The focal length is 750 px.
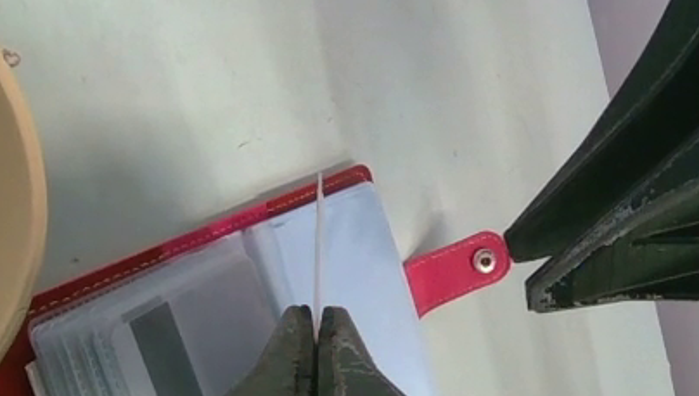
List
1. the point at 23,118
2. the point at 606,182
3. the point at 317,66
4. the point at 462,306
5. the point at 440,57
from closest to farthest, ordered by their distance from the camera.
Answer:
the point at 23,118, the point at 606,182, the point at 317,66, the point at 462,306, the point at 440,57

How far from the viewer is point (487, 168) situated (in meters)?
0.368

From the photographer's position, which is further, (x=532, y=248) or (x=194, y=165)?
(x=532, y=248)

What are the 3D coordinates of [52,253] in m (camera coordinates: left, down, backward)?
(0.065, 0.012, -0.160)

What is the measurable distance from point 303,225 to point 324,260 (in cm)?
1.3

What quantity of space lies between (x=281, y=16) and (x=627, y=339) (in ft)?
1.217

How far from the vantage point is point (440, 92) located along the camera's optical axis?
1.127 feet

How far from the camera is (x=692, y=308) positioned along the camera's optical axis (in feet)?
2.114

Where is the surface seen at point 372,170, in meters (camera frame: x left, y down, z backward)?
(-0.008, -0.010, -0.279)

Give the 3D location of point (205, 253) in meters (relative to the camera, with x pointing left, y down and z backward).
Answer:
(0.036, 0.014, -0.185)

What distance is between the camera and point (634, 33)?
650mm

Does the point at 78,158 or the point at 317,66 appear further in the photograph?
the point at 317,66

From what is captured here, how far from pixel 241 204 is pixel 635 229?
112 mm

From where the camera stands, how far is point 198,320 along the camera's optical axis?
0.168 meters

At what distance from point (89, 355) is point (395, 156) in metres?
0.174

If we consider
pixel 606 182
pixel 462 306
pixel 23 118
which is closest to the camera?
pixel 23 118

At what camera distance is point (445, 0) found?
371 millimetres

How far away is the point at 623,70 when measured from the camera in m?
0.656

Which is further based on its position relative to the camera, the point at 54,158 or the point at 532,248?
the point at 532,248

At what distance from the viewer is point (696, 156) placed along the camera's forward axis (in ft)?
0.645

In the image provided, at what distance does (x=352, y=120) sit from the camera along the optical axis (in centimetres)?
27.4

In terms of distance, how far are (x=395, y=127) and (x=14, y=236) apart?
207mm
